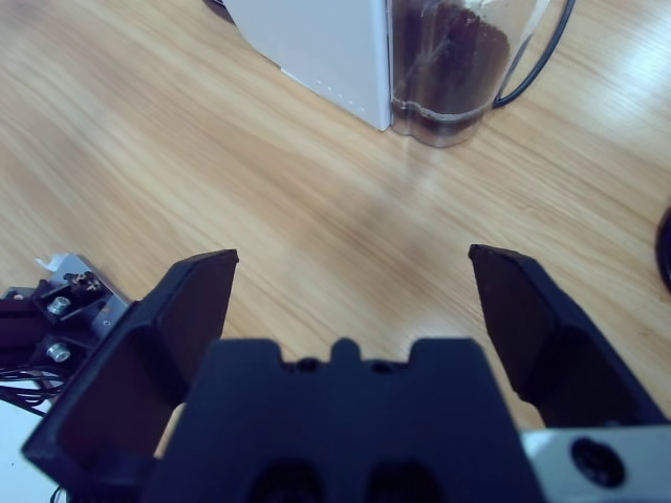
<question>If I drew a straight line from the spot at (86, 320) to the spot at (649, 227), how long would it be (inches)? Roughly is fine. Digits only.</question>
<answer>19</answer>
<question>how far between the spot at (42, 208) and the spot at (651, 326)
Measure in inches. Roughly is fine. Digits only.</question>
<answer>23</answer>
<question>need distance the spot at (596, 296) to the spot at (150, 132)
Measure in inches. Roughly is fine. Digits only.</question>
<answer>17</answer>
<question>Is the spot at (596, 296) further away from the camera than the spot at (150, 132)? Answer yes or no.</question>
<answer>No</answer>
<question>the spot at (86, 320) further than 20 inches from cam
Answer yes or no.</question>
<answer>No</answer>
